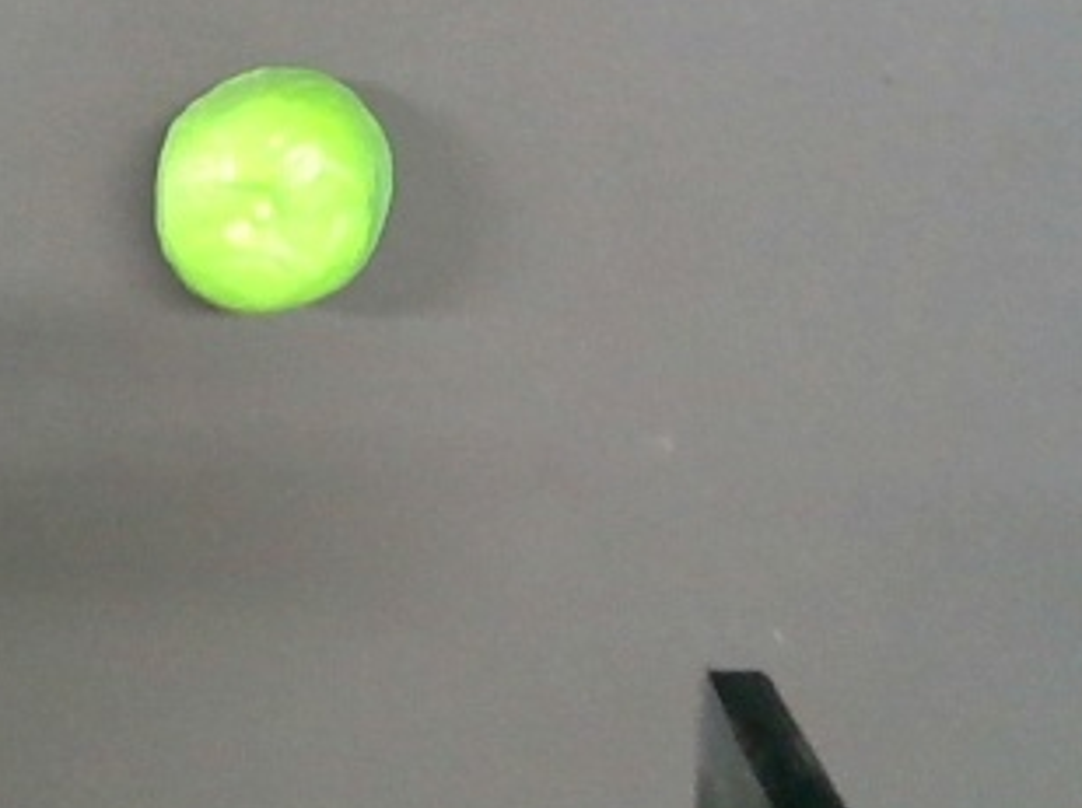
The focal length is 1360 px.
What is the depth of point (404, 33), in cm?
44.6
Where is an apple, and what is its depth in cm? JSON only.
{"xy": [274, 190], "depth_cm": 39.0}
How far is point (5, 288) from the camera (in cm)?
46.4
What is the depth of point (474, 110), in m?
0.450
